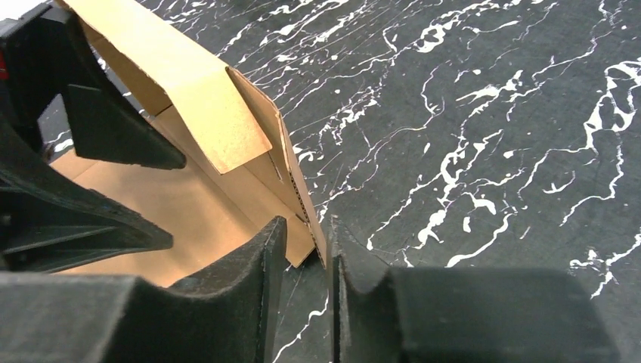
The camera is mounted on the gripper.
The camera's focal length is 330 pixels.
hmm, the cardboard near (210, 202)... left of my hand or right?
Left

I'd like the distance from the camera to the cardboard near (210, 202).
About 27.0 centimeters

